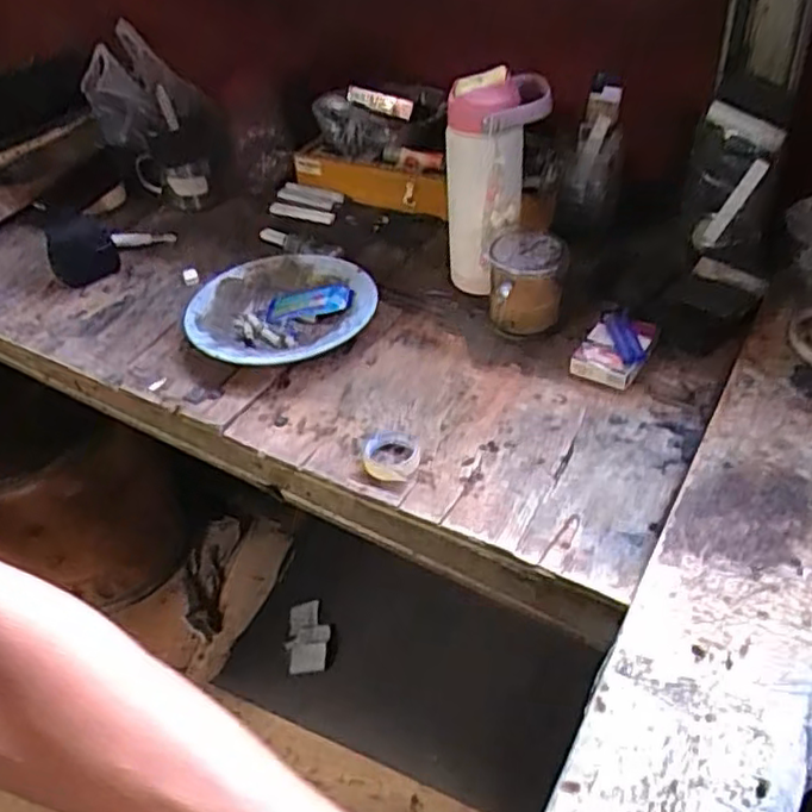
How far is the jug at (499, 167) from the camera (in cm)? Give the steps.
Edge pixels: (524, 73), (460, 291)
Real span ≈ 22.9 cm
Span in the image = √((524 - 460)² + (291 - 73)²) = 227 px
Focal length ≈ 780 px
Distance = focal length × real span / span in the image = 780 × 22.9 / 227 = 78.7 cm
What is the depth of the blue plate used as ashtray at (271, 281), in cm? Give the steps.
Edge pixels: (182, 329), (379, 293)
Real span ≈ 20.7 cm
Span in the image = √((379 - 182)² + (329 - 293)²) = 200 px
Distance = focal length × real span / span in the image = 780 × 20.7 / 200 = 80.7 cm
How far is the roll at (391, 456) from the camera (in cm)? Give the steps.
Edge pixels: (361, 456), (420, 456)
Real span ≈ 5.1 cm
Span in the image = 420 - 361 = 59 px
Distance = focal length × real span / span in the image = 780 × 5.1 / 59 = 67.4 cm
